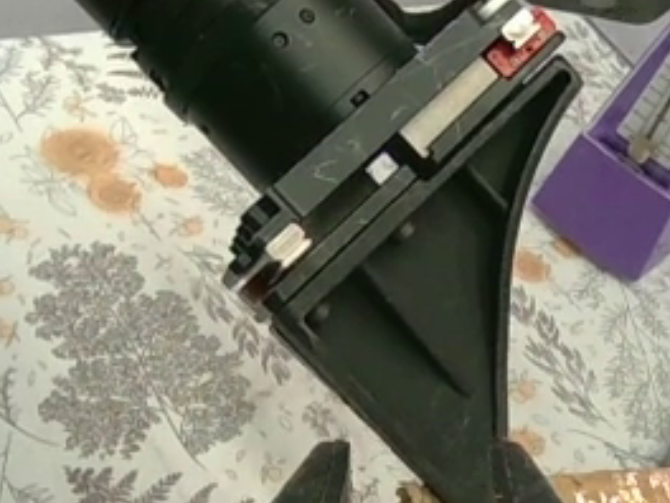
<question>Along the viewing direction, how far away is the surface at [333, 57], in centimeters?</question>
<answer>24.6 cm</answer>
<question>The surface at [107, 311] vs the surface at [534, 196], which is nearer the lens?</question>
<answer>The surface at [107, 311]</answer>
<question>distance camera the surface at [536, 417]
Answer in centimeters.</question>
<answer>56.1 cm</answer>
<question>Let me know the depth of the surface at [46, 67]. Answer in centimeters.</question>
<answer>68.8 cm</answer>
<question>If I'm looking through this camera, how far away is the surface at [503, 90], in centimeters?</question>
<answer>24.4 cm</answer>
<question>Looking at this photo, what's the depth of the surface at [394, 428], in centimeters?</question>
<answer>25.0 cm</answer>
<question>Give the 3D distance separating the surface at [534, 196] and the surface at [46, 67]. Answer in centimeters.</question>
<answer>33.5 cm</answer>
